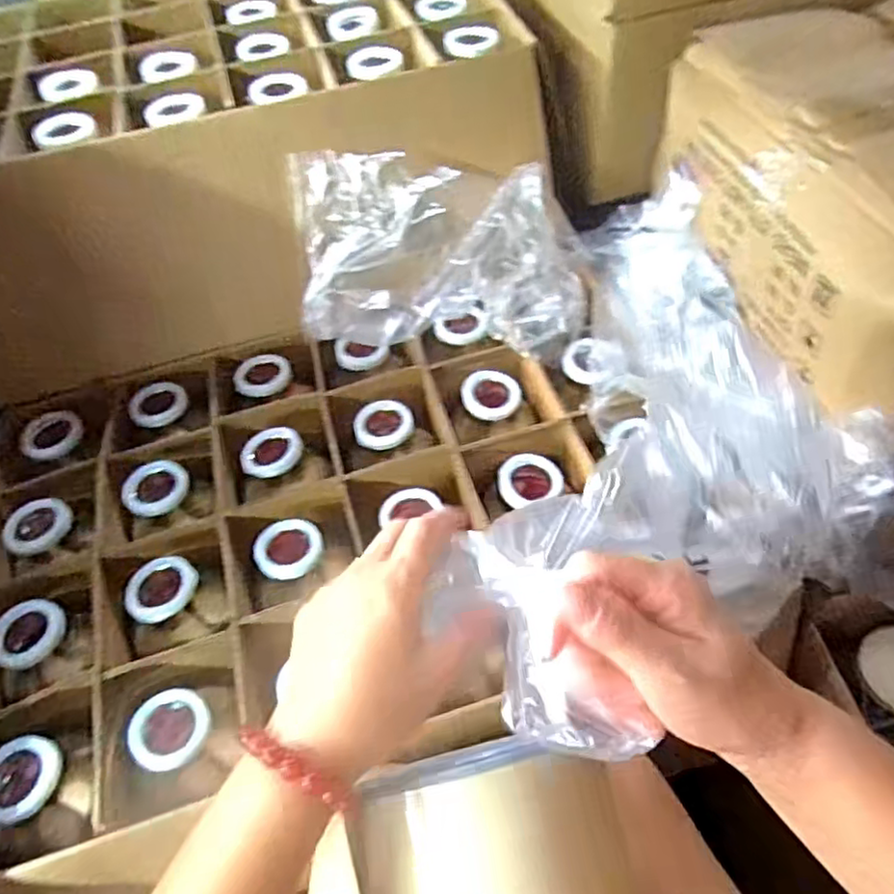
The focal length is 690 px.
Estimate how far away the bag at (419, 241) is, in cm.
73.2
